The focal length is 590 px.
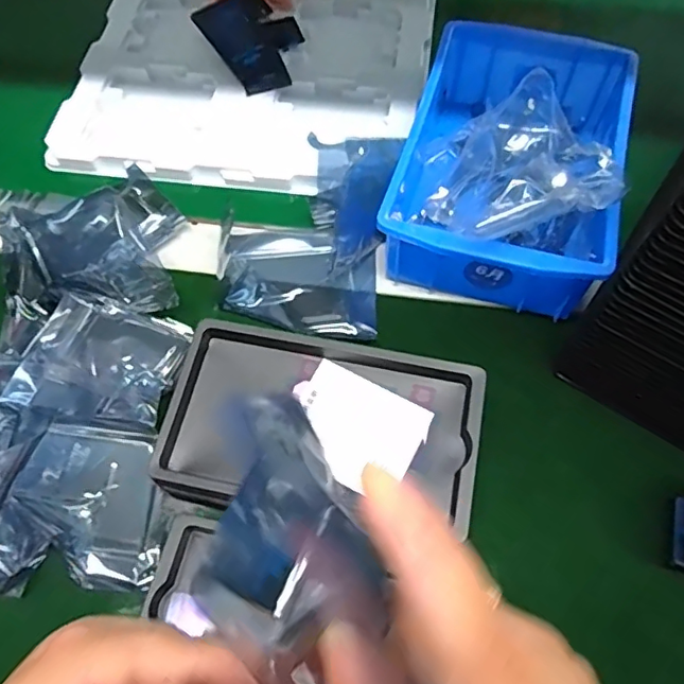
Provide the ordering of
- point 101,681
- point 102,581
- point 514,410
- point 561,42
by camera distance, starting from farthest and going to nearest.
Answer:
1. point 561,42
2. point 514,410
3. point 102,581
4. point 101,681

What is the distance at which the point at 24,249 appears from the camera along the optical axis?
0.381 metres

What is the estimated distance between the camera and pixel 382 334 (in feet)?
1.231

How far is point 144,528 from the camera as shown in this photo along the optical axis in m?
0.320

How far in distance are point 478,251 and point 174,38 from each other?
1.168 feet

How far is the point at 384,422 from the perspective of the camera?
12.41 inches

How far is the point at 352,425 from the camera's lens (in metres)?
0.315

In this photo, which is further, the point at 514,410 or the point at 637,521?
the point at 514,410

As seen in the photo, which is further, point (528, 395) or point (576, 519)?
point (528, 395)

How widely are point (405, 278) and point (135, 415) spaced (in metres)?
0.188

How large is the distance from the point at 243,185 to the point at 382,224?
14.3cm

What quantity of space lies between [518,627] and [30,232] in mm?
366

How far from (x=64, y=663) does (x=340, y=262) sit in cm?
27.6

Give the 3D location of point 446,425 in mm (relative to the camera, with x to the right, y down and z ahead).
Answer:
(55, 44, 311)

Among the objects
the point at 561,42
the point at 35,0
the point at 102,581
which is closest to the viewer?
the point at 102,581

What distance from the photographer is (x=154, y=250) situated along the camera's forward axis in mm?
406

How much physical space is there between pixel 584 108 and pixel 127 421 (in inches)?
15.25

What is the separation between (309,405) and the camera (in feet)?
1.044

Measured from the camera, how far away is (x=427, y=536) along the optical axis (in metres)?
0.122

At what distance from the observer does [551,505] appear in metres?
0.322

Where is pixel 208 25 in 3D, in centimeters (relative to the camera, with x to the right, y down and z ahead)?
(-10.9, -25.7, 48.1)

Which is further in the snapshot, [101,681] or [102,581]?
[102,581]

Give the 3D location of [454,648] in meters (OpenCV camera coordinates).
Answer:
(0.022, 0.061, 0.118)
